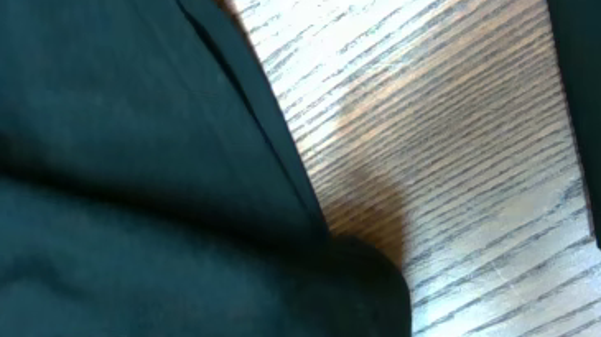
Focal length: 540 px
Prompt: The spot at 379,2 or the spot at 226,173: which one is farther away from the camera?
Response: spot at 226,173

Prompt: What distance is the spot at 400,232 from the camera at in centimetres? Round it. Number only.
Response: 20

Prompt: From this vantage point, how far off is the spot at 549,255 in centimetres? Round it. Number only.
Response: 19

